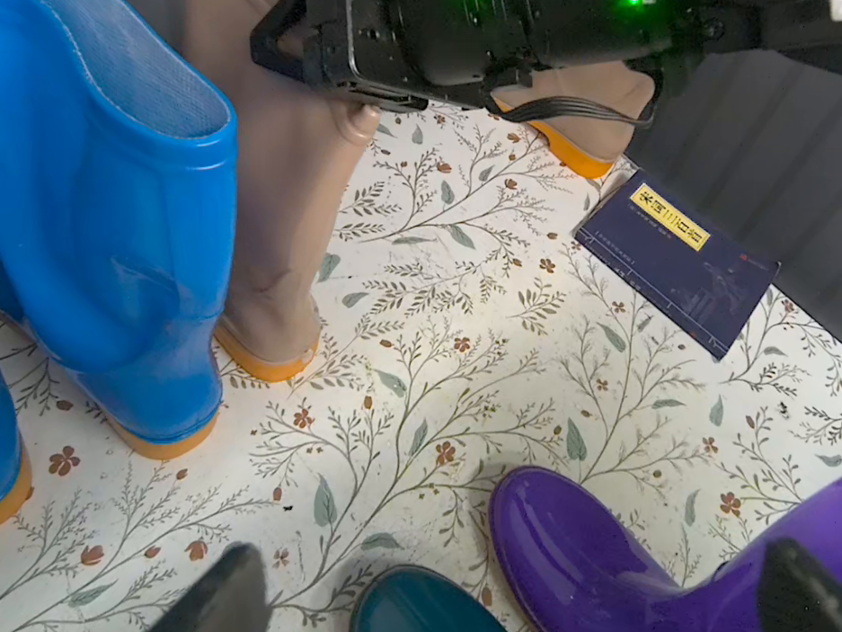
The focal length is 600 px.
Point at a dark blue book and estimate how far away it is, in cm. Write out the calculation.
Pixel: (673, 257)
Edges: (610, 195), (750, 314)
Apparent size = √((750 - 610)² + (314 - 195)²) = 184 px
True size ≈ 18.4 cm
Distance = focal length · true size / apparent size = 600 · 18.4 / 184 = 60.0 cm
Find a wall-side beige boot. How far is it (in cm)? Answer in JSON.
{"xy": [307, 133], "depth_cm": 29.2}
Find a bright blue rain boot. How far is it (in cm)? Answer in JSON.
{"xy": [92, 129], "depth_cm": 22.5}
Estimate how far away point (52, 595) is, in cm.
33.4
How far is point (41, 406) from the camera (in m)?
0.391
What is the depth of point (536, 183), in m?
0.667
